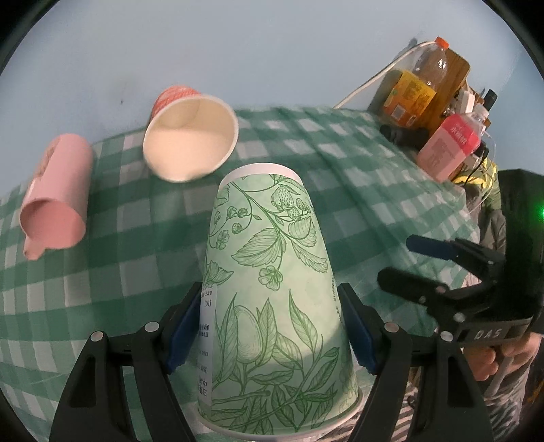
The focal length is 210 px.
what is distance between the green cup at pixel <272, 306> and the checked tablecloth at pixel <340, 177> 21.1 cm
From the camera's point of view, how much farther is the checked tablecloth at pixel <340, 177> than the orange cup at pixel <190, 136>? 5.2 cm
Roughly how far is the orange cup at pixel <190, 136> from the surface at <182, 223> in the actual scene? 9.4 cm
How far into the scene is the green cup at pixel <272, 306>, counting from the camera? 7.3 cm
